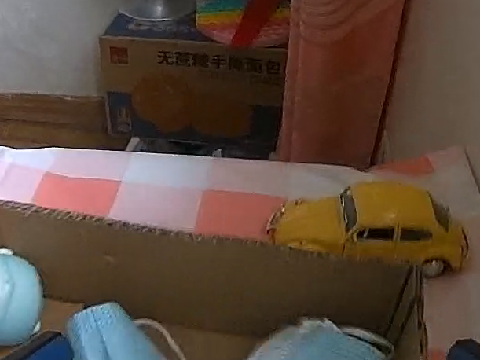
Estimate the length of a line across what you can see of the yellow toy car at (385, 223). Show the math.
Actual size ≈ 11.1 cm
Opposite edges: (288, 202), (467, 241)
Apparent size = √((467 - 288)² + (241 - 202)²) = 183 px
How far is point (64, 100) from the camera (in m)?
1.306
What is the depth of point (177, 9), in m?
1.018
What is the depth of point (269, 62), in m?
0.927
